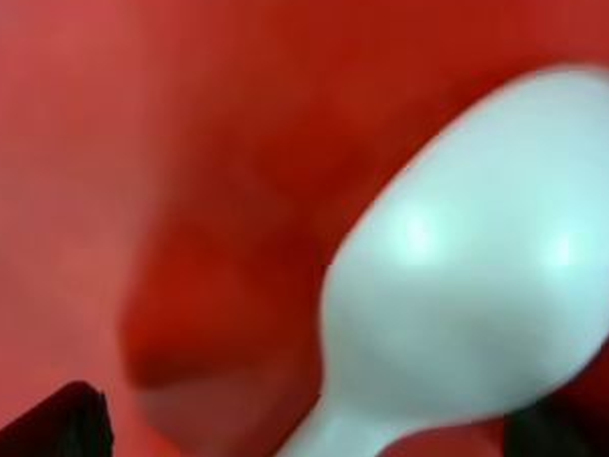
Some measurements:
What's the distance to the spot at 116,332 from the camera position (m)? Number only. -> 0.102
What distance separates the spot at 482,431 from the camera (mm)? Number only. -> 101
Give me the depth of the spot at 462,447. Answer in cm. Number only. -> 10.3
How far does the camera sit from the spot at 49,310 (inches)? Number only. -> 4.0
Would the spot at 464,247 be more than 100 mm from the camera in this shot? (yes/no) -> no
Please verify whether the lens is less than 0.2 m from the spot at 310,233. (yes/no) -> yes
